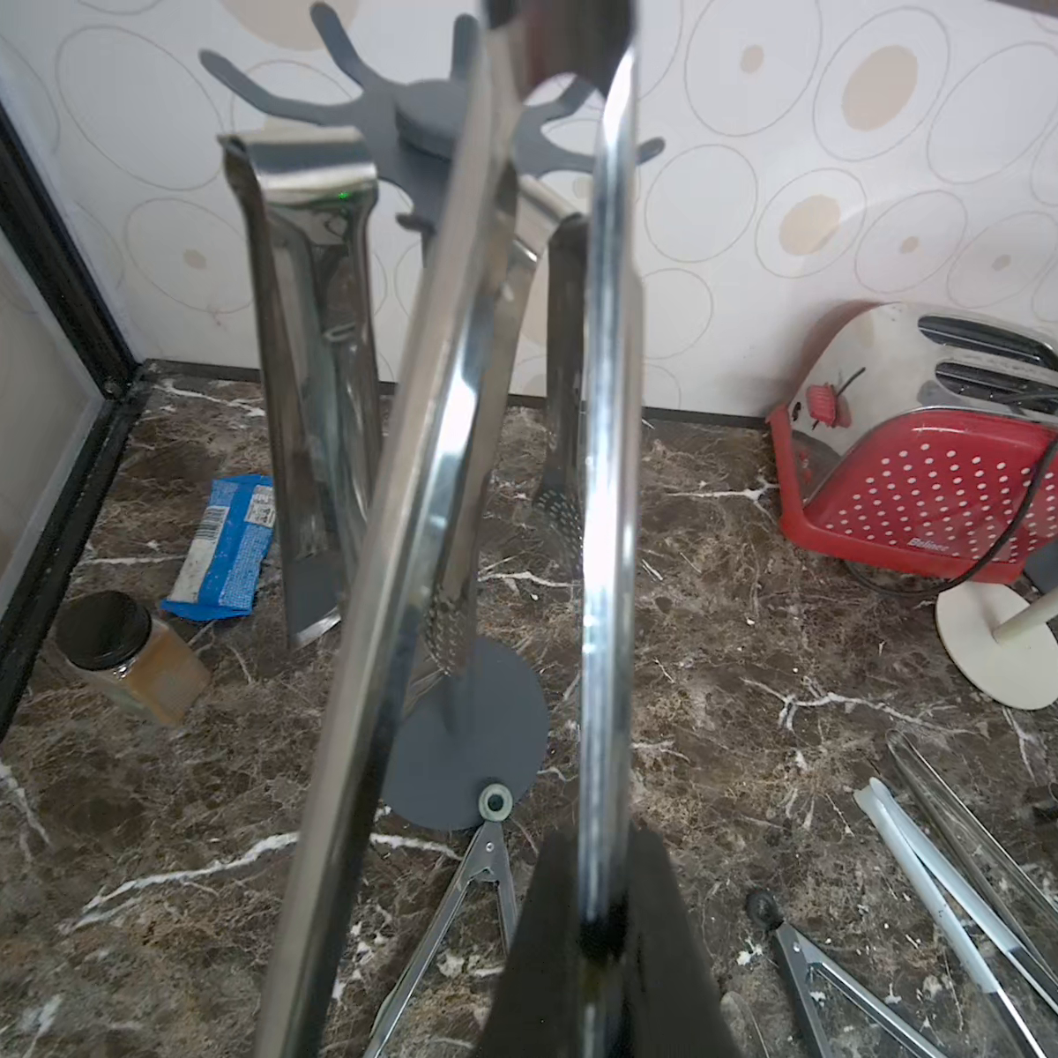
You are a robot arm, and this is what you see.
the spice jar at x=122, y=648 length: 99 mm
larger camera distance the blue packet at x=215, y=585 or the spice jar at x=122, y=648: the blue packet
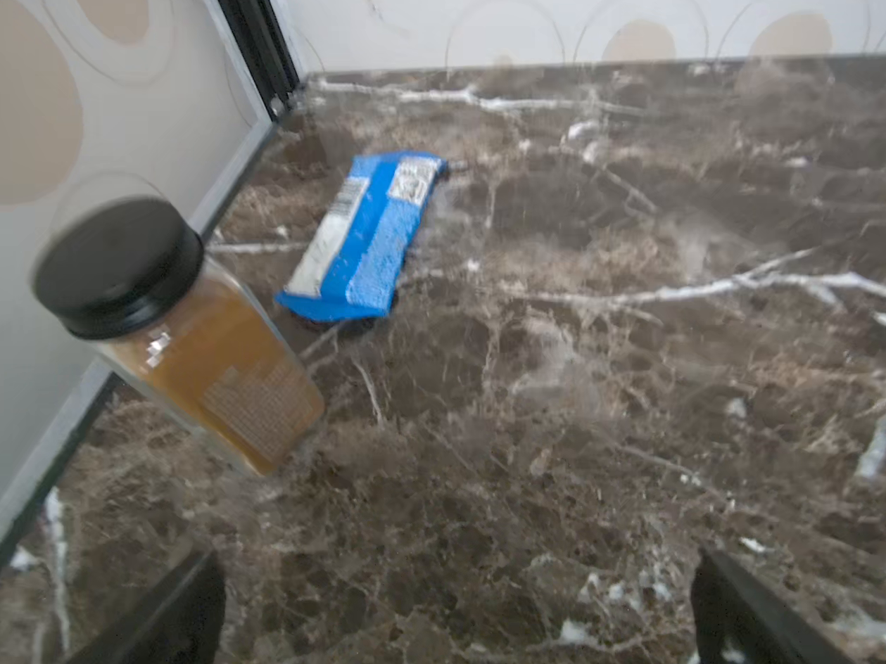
larger camera distance the spice jar at x=127, y=279 or the blue wrapper at x=343, y=282: the blue wrapper
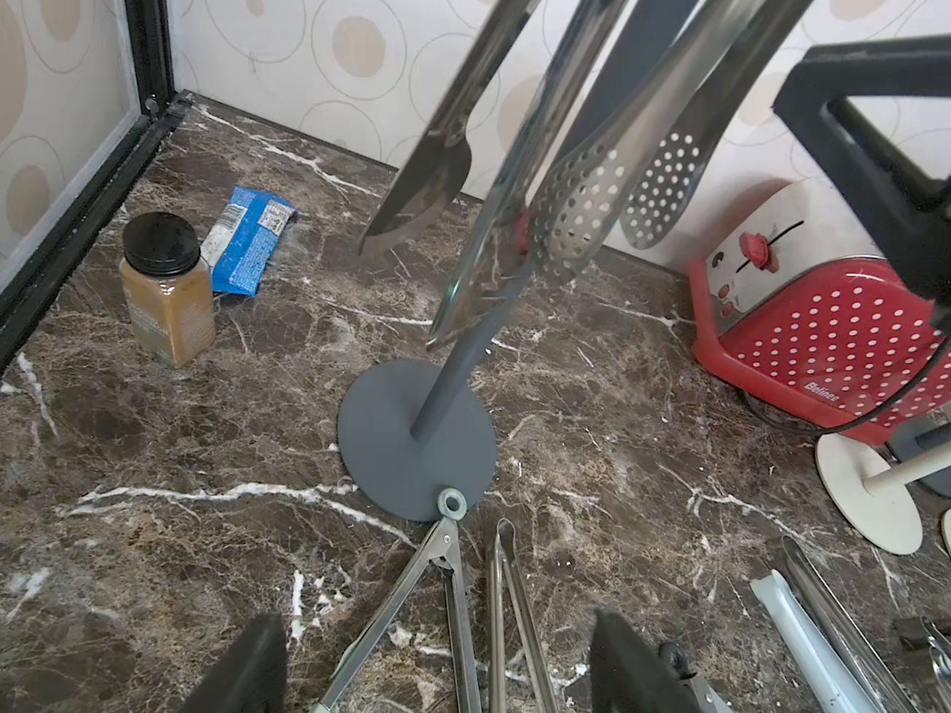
larger camera distance the brown jar at x=163, y=269 or the blue wrapper at x=236, y=248: the blue wrapper
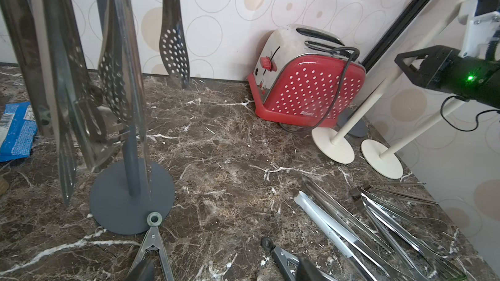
larger camera distance the blue packet at x=10, y=144 or the red-and-steel toaster at x=293, y=78: the red-and-steel toaster
